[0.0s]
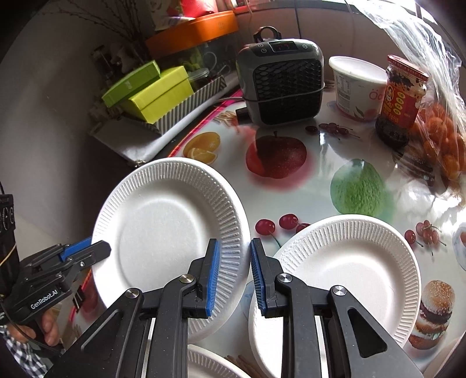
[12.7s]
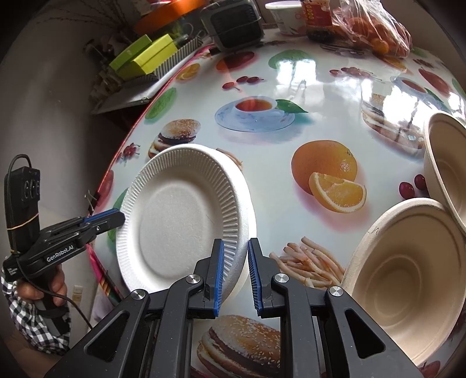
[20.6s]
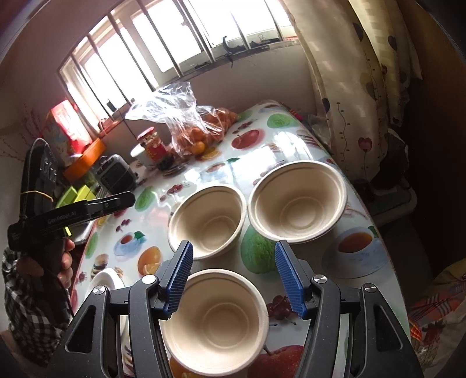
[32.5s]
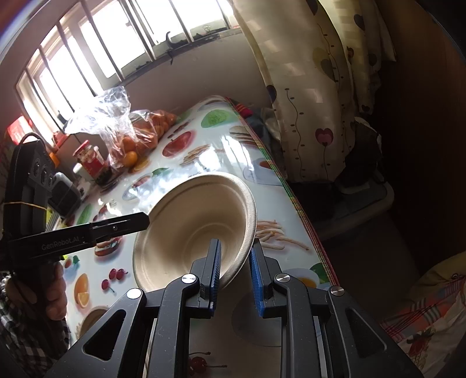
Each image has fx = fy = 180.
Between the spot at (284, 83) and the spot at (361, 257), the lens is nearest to the spot at (284, 83).
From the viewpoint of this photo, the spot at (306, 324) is five centimetres away.
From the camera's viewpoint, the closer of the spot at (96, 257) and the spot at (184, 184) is the spot at (184, 184).
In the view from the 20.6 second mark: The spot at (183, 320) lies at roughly eighteen centimetres from the camera.
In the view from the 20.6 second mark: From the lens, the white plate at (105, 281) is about twenty-nine centimetres away.
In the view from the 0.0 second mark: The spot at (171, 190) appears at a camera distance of sixteen centimetres.
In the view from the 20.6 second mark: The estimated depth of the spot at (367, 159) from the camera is thirty-eight centimetres.
